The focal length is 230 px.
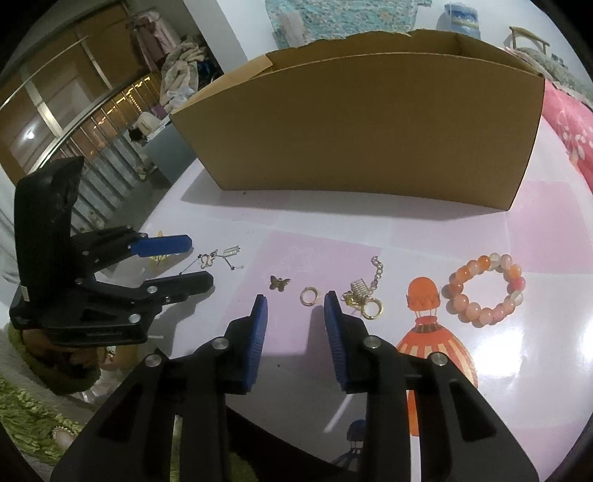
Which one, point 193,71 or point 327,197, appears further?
point 193,71

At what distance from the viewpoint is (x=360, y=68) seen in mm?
86

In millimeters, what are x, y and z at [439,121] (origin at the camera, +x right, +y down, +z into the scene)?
(79, -67, 93)

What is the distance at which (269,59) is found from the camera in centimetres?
25.9

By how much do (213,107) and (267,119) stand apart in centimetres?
4.5

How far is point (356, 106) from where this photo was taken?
0.11 m

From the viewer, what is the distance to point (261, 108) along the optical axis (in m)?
0.13

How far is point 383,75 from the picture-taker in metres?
0.08

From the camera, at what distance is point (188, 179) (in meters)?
0.31

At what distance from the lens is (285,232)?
0.18 metres

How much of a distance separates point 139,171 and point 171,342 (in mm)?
2324

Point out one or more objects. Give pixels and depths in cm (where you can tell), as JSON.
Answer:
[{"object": "small gold butterfly", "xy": [280, 282], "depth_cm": 15.4}, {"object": "small gold ring", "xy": [308, 296]}, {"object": "open cardboard box", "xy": [363, 122], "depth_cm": 11.6}, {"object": "short chain", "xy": [365, 293]}]

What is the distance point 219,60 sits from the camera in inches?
48.57

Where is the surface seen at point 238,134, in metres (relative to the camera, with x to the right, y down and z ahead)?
(-0.044, -0.086, 0.160)

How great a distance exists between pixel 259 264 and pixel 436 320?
0.413 ft

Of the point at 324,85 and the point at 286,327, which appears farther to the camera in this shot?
the point at 286,327

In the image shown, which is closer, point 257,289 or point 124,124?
point 257,289

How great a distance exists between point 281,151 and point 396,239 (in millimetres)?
105
